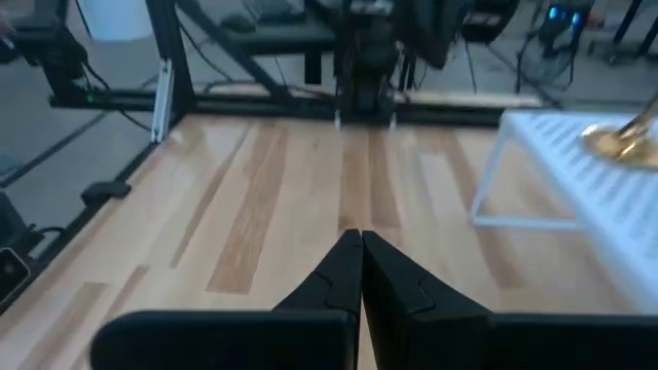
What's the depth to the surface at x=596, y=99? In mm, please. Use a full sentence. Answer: The surface at x=596, y=99 lies at roughly 2783 millimetres from the camera.
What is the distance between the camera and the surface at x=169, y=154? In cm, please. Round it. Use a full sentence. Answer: The range from the camera to the surface at x=169, y=154 is 54 centimetres.
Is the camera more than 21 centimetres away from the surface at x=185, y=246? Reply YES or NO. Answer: YES
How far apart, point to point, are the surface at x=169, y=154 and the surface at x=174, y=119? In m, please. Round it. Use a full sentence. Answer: The distance from the surface at x=169, y=154 to the surface at x=174, y=119 is 0.13 metres.
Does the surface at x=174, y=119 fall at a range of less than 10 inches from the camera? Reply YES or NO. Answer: NO
